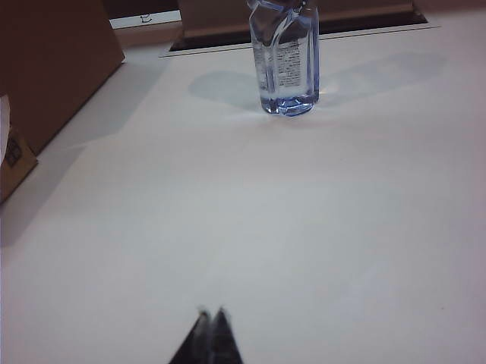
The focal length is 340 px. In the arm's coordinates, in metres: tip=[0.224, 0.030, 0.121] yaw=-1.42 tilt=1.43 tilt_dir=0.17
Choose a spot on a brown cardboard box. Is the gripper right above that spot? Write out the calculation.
Brown cardboard box: at (53, 61)
Where the gripper would land: below the image
Error right in the image: about -0.224 m
Error up in the image: about 0.334 m
Image right, in the arm's axes = (cos(yaw), sin(yaw)) = (cos(-1.42), sin(-1.42)) = (0.150, -0.989)
Image up, in the arm's axes = (-sin(yaw), cos(yaw)) = (0.989, 0.150)
Move = error right * image right + error up * image up = -0.224 * (0.150, -0.989) + 0.334 * (0.989, 0.150) = (0.297, 0.272) m
New position = tip + move = (0.224, 0.030) + (0.297, 0.272) = (0.521, 0.302) m
Distance to move = sqrt(0.297^2 + 0.272^2) = 0.403 m
Lined up (within 0.02 m)? 0.403 >= 0.02, so no
